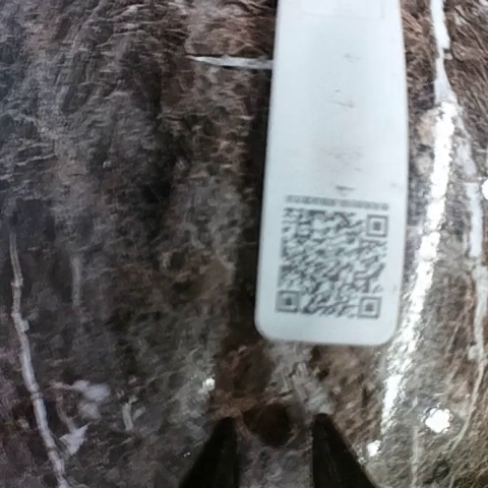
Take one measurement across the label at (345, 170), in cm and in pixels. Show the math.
Actual size ≈ 3.5 cm
Edges: (266, 165), (407, 175)
Apparent size = √((407 − 266)² + (175 − 165)²) = 141 px
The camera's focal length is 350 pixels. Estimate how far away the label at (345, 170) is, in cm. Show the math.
Distance from the camera = focal length × actual size / apparent size = 350 × 3.5 / 141 = 8.7 cm
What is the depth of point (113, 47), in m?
0.11
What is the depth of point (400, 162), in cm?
8.0
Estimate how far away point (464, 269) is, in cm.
9.8
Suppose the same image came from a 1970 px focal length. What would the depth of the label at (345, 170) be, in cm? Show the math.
Distance from the camera = focal length × actual size / apparent size = 1970 × 3.5 / 141 = 48.9 cm
